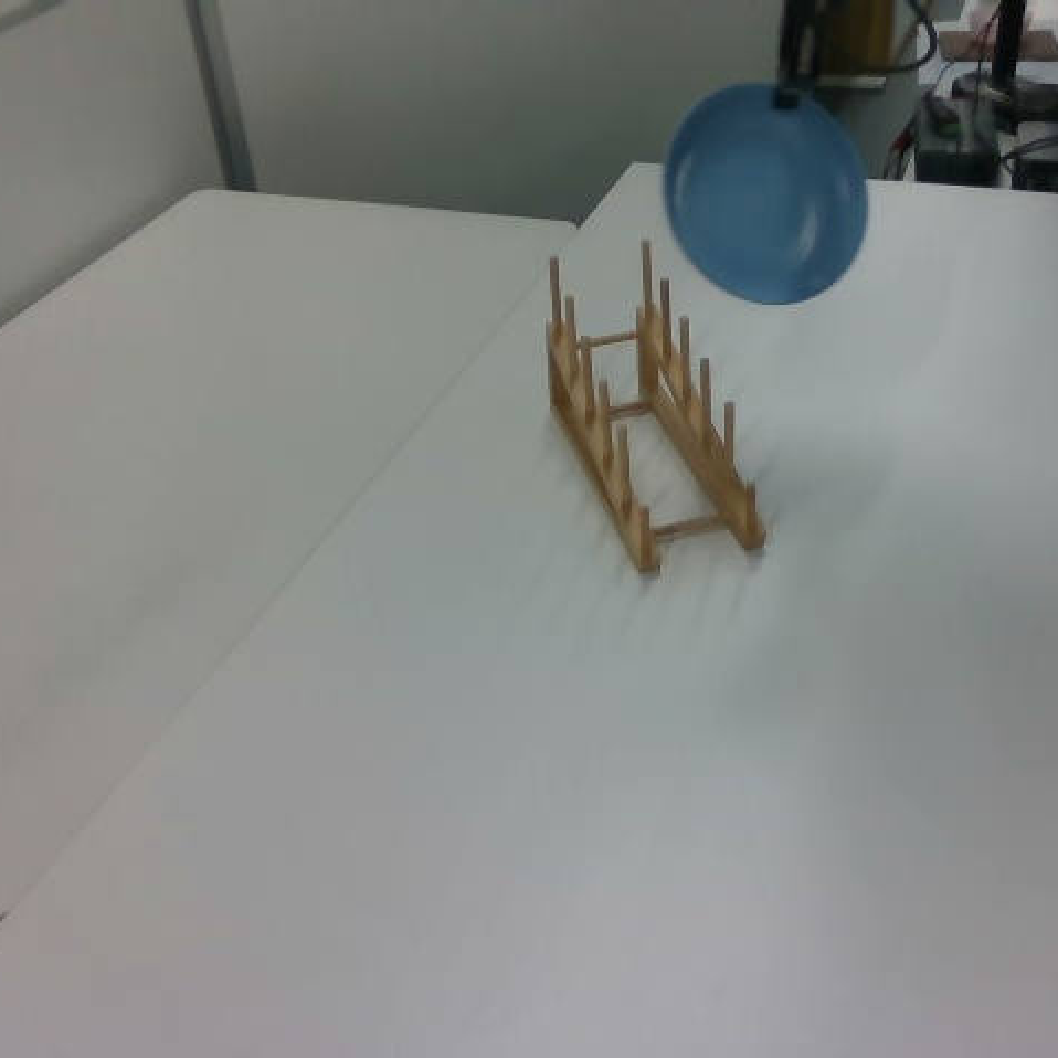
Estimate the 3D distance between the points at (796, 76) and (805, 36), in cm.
3.1
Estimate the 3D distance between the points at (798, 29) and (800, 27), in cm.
0.3
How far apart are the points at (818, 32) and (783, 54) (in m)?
0.055
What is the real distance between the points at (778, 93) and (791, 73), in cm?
8.9
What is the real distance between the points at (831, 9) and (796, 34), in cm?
3.4
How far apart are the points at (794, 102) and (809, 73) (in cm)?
8.9
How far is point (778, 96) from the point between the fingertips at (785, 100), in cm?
1.7
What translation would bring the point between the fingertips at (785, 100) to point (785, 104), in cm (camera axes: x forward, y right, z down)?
-1.5, -0.3, 0.9
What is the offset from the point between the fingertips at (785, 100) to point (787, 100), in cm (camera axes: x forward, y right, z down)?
-1.7, -0.1, 0.6
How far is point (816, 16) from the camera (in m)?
1.073
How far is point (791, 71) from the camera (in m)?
1.094
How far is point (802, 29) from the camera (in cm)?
108.5
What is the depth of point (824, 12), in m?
1.070
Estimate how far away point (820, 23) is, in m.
1.079
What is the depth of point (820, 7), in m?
1.065
